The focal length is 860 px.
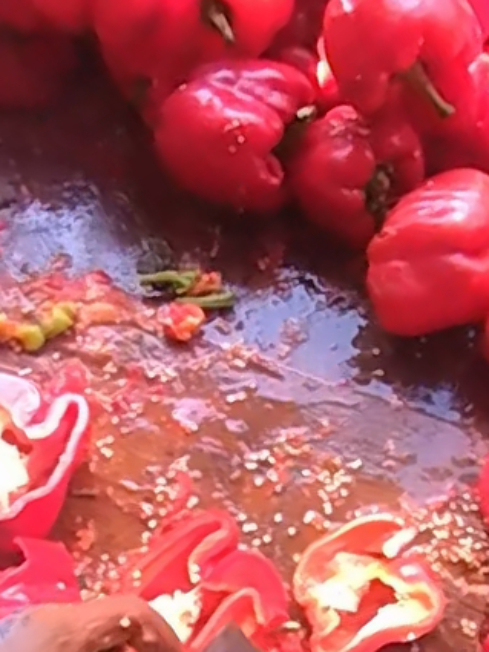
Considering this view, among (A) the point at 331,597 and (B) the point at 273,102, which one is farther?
(B) the point at 273,102

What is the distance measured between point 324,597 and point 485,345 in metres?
0.20

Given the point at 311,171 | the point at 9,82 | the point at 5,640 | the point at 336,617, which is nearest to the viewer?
the point at 5,640

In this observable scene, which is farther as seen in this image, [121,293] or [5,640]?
[121,293]

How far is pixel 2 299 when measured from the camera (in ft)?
2.15

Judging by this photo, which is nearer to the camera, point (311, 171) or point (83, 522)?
point (83, 522)

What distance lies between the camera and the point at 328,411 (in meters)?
0.60

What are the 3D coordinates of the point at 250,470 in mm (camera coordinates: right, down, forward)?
(4, 98, 575)

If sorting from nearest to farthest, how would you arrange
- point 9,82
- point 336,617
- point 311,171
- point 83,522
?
1. point 336,617
2. point 83,522
3. point 311,171
4. point 9,82

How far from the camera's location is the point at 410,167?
629 millimetres

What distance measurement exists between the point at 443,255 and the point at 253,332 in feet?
0.49

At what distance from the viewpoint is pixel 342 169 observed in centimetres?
62.4

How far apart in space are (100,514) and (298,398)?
0.16 m

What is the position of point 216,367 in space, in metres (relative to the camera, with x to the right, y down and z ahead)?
(-0.020, 0.030, 0.617)

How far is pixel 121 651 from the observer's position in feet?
1.34

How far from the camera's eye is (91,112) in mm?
753

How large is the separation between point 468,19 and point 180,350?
29.4 centimetres

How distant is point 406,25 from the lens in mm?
548

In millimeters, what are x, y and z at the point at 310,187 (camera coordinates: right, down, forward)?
(48, -99, 635)

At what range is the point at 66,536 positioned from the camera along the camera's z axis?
0.56 m

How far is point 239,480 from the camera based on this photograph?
571mm

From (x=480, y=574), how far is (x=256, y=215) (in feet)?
1.01

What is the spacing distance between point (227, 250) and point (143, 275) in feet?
0.22
